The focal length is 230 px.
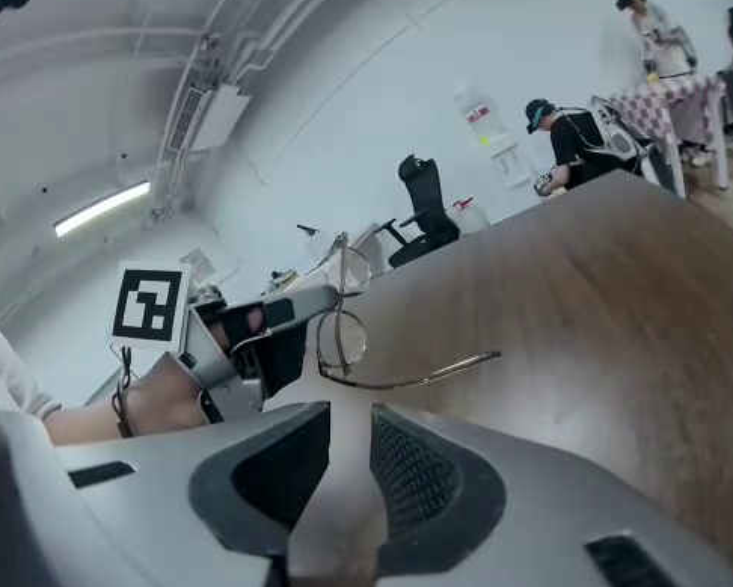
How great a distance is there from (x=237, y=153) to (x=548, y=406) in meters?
3.737

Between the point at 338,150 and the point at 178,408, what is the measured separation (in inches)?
103.23

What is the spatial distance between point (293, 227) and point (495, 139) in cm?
253.9

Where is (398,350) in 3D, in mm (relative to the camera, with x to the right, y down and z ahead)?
(61, 107, 419)

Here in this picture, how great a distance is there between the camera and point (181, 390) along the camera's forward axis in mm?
140

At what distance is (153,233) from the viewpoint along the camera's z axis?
2873 millimetres

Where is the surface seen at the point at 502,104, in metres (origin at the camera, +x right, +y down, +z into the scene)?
(1.143, -1.545, 1.421)

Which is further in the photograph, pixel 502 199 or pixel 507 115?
pixel 502 199

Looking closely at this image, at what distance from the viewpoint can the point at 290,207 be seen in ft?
9.252

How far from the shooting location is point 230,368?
0.460 feet

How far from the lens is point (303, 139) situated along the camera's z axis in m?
2.241

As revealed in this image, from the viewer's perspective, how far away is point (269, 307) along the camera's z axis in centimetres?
17.3

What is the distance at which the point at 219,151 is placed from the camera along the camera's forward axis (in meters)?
2.661

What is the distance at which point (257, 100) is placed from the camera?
2.085 m

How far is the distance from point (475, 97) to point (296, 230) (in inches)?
99.32

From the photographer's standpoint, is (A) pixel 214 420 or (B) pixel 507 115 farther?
(B) pixel 507 115

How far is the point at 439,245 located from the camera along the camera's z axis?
5.198 ft

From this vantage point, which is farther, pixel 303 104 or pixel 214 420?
pixel 303 104

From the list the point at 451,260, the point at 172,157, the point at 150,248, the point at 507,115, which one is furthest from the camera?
the point at 150,248

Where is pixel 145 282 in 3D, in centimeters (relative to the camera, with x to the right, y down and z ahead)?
(-15.5, -0.8, 12.0)

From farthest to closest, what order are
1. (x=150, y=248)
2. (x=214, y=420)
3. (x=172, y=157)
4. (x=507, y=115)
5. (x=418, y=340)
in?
1. (x=150, y=248)
2. (x=172, y=157)
3. (x=507, y=115)
4. (x=418, y=340)
5. (x=214, y=420)

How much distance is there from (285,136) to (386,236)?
1.689m

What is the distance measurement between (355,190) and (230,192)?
2.134 m
